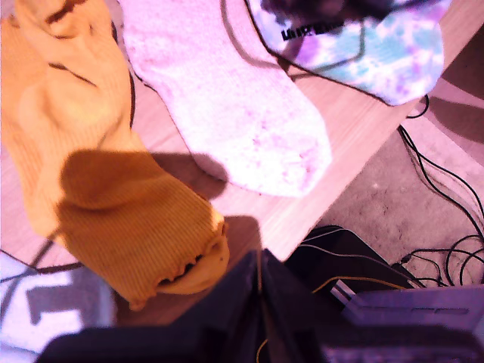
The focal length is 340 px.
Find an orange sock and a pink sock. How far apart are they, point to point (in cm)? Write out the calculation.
Orange sock: at (98, 194), depth ≈ 19.6 cm
Pink sock: at (239, 113), depth ≈ 24.4 cm
Difference across the image ≈ 9.8 cm
Depth difference = 24.4 - 19.6 = 4.8 cm
Distance = √(difference across the image² + depth difference²) = √(9.8² + 4.8²) = 10.9 cm
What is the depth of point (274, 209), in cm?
23.4
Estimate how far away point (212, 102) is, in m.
0.244
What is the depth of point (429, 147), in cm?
113.0
